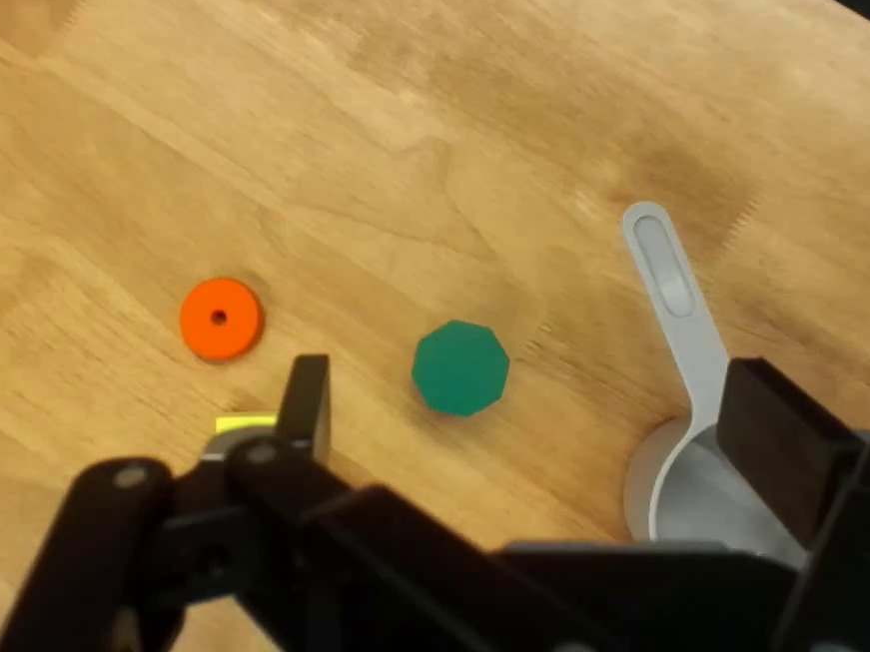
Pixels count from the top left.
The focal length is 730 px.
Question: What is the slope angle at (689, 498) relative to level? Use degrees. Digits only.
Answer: 0

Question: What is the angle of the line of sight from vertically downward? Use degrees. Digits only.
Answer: 3

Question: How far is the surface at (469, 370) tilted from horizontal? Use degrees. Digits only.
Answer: 7

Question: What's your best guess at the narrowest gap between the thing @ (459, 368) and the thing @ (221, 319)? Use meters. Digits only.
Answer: 0.072

